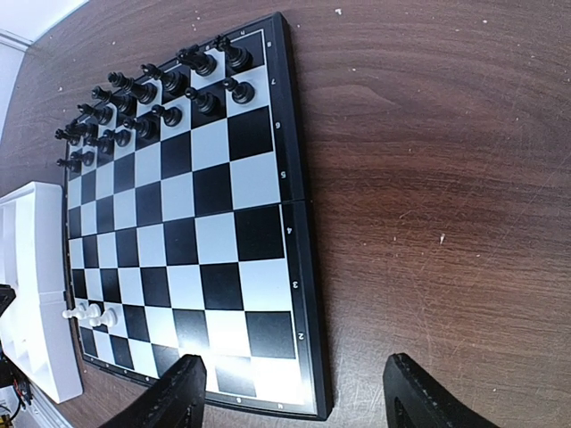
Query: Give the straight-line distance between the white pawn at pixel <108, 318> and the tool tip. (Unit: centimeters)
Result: Approximately 21.7 cm.
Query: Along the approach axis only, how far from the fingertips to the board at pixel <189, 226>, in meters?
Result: Approximately 0.118 m.
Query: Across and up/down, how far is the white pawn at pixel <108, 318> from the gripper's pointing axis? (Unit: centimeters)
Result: Left 16.5 cm, down 9.2 cm.
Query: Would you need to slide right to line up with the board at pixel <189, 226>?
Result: No.
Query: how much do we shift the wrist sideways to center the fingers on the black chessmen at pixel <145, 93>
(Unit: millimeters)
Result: Left 122 mm.
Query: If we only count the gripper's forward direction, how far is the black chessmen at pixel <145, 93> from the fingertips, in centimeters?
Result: Approximately 17.7 cm.
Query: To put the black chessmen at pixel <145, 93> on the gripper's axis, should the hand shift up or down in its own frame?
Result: Up.
